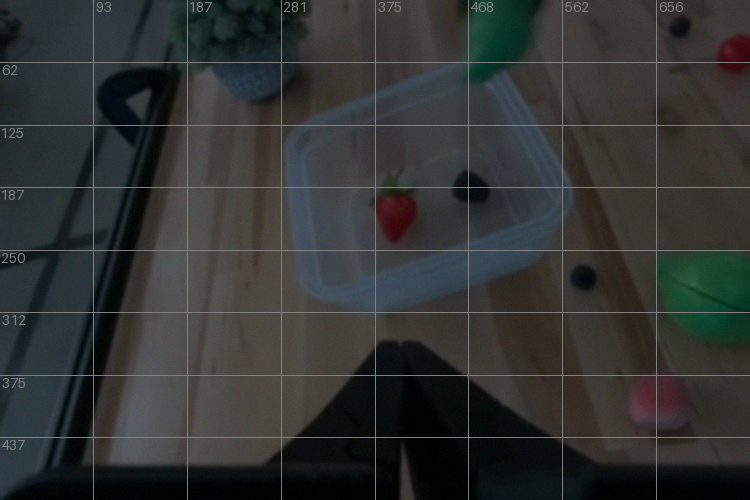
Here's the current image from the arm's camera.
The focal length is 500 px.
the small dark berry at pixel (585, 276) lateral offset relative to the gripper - right: 12.8 centimeters
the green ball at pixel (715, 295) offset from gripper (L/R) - right: 16.3 centimeters
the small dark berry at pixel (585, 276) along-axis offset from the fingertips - 19.6 centimeters
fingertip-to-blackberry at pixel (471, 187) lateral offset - right: 6.8 centimeters
